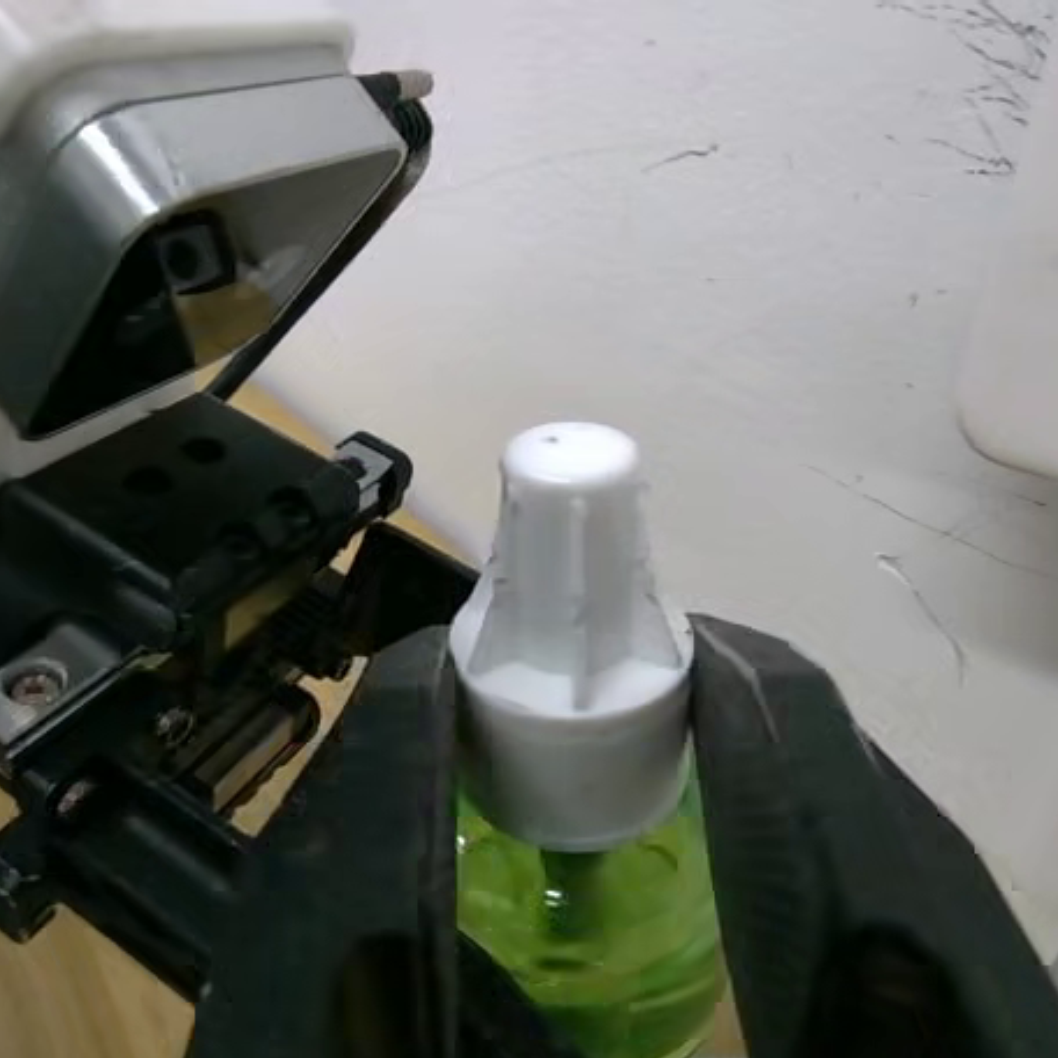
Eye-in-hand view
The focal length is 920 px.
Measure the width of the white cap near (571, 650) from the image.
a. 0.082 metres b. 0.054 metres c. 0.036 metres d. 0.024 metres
d
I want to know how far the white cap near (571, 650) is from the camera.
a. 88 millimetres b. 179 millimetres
a
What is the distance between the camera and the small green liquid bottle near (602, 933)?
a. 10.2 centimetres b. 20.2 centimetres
a
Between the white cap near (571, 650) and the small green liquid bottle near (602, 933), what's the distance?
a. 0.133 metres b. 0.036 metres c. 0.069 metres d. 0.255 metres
b
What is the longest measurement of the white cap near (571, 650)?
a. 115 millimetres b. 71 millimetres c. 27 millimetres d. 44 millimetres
d
